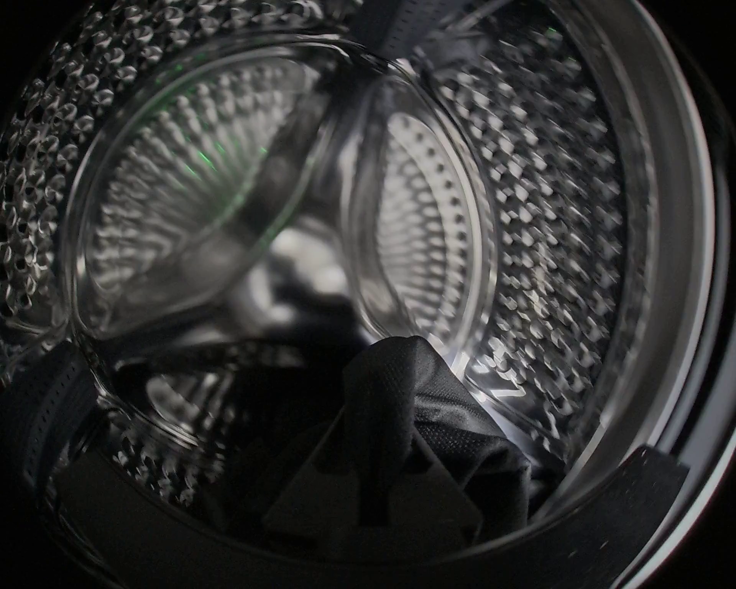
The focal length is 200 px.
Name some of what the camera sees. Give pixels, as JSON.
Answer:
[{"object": "drum", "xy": [552, 230]}, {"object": "dark clothes", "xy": [430, 436]}]

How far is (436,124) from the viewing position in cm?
18.9

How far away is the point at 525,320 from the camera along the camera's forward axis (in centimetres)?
21.7
